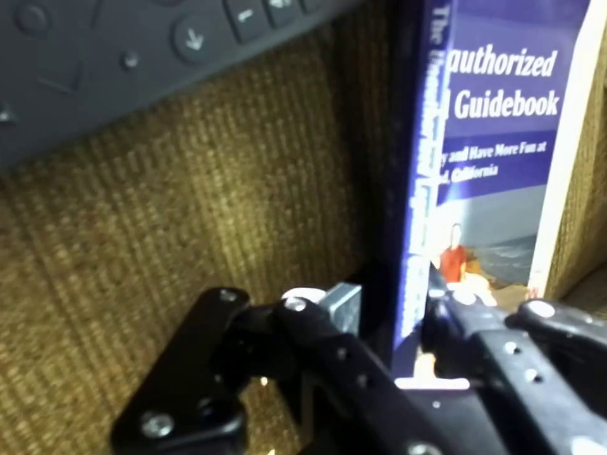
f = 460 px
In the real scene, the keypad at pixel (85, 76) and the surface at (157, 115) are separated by 2.8 centimeters, point to point.
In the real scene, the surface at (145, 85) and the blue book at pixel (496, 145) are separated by 14.9 centimeters, point to point.
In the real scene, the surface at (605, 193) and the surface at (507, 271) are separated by 15.2 centimeters, point to point.
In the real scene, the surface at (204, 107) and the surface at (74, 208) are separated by 4.2 centimeters, point to point.
